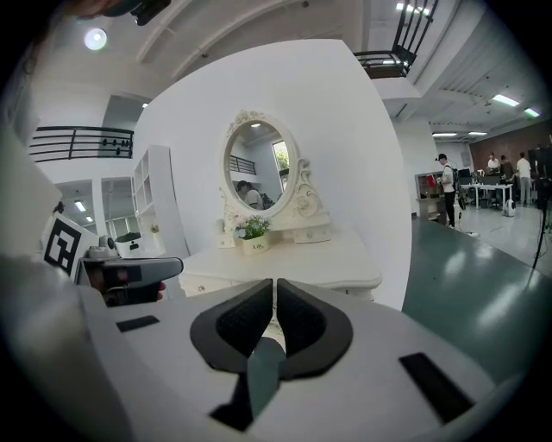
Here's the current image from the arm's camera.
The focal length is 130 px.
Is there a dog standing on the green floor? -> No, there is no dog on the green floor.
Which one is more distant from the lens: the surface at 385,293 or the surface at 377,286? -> The surface at 385,293.
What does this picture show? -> A wide-angle view over a black gripper shows a white vanity table with an ornate oval mirror and a potted plant, with people and desks in a large room to the right.
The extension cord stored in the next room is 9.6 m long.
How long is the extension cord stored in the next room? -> The extension cord is 9.6 m long.
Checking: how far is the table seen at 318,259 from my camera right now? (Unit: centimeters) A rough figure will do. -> 42 centimetres.
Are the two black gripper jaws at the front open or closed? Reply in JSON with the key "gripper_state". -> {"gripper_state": "open"}
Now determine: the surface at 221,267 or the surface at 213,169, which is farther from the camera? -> The surface at 213,169.
